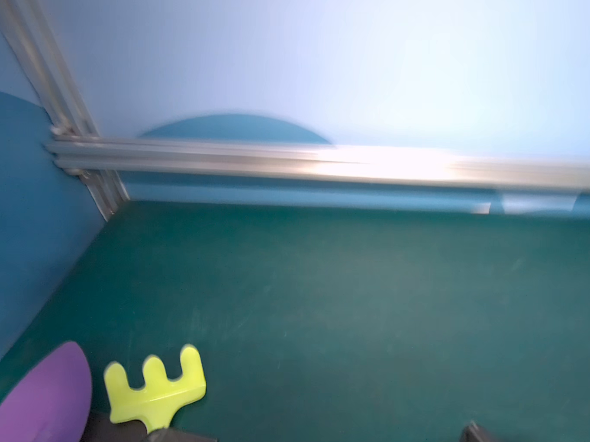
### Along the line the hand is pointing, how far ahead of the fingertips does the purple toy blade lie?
about 9.2 centimeters

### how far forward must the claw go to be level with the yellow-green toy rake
about 9.8 centimeters

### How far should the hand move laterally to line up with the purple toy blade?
left: 21.9 centimeters

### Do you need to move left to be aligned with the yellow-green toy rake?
yes

